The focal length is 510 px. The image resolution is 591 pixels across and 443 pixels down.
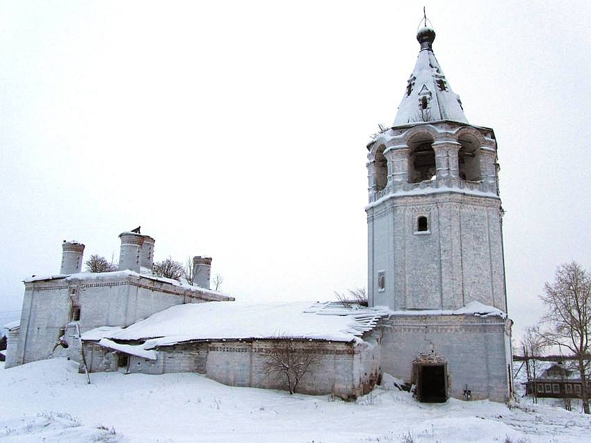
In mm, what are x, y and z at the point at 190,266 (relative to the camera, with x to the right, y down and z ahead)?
(-10109, 4304, 48844)

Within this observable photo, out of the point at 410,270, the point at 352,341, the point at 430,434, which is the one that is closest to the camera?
the point at 430,434

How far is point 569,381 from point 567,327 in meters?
23.1

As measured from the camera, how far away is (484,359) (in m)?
17.9

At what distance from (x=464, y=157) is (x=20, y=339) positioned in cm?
2248

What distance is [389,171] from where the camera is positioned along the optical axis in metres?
21.1

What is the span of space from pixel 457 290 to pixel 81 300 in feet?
54.5

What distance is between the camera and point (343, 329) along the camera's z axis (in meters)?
17.7

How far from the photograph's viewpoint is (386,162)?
22688 mm

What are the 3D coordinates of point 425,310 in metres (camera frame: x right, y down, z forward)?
(4.86, 3.32, 19.06)

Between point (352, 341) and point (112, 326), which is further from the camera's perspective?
point (112, 326)

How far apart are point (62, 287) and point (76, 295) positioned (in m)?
1.03

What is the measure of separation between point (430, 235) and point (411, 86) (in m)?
7.68

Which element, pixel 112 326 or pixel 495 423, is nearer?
pixel 495 423

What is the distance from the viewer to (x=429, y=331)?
18.8 metres

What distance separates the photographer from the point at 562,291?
2414 centimetres

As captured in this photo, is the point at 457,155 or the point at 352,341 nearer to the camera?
the point at 352,341

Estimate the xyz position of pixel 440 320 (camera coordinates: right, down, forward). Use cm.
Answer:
(532, 363, 1867)

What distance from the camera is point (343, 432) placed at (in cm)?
1219

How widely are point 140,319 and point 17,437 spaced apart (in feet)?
43.0

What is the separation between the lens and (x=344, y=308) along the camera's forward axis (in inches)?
810

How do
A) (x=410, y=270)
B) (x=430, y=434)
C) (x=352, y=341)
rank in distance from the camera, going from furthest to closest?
(x=410, y=270) → (x=352, y=341) → (x=430, y=434)

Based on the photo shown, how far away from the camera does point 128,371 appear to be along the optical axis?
64.4 ft
